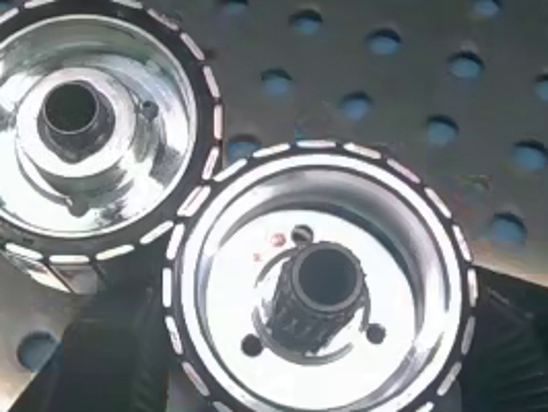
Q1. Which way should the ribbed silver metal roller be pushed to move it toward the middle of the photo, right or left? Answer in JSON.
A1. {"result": "right"}

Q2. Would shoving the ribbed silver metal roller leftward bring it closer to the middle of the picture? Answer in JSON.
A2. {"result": "no"}

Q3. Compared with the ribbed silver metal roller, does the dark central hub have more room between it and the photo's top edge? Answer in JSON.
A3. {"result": "yes"}

